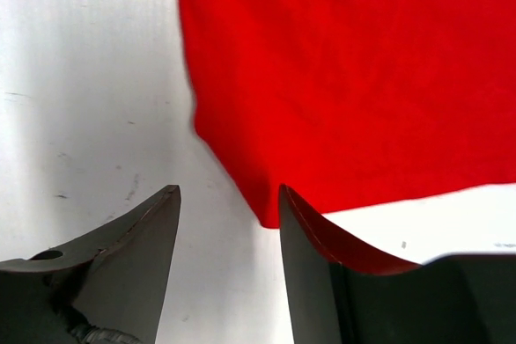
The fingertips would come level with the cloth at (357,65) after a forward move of six centimetres.
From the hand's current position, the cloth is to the right.
